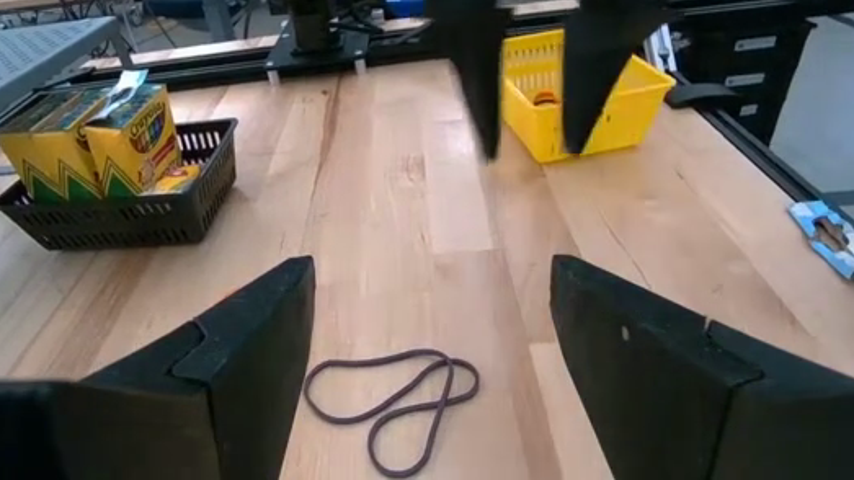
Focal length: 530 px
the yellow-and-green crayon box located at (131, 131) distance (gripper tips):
314 millimeters.
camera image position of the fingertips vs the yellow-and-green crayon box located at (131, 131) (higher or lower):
Lower.
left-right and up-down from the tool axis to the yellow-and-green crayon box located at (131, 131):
185 millimeters to the left, then 28 millimeters down.
